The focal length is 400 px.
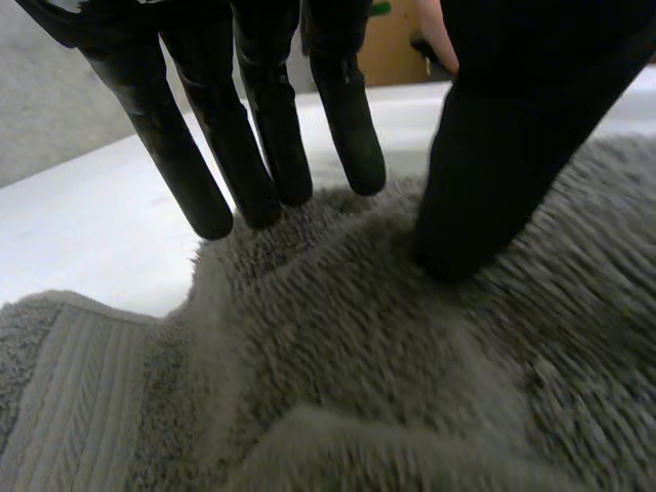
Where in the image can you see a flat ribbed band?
(73, 400)

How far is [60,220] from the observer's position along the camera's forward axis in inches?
15.17

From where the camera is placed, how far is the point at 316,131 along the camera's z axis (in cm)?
49.0

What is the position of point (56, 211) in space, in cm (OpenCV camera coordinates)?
(-28.1, -3.9, 41.2)

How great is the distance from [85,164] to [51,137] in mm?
80

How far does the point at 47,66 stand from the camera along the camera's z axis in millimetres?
586

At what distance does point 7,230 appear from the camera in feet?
1.29

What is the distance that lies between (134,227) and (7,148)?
0.38 m

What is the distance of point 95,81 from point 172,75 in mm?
160

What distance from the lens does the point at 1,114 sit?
54.5 cm

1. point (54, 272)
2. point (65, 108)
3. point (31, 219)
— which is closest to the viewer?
point (54, 272)

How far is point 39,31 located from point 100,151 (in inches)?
6.97

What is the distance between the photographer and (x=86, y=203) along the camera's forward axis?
0.42 metres

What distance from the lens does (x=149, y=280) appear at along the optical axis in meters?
0.25

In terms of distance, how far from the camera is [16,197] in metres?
0.49

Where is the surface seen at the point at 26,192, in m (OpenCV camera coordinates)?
(-0.384, -0.073, 0.505)

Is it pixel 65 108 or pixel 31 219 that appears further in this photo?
pixel 65 108

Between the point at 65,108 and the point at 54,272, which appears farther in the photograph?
the point at 65,108
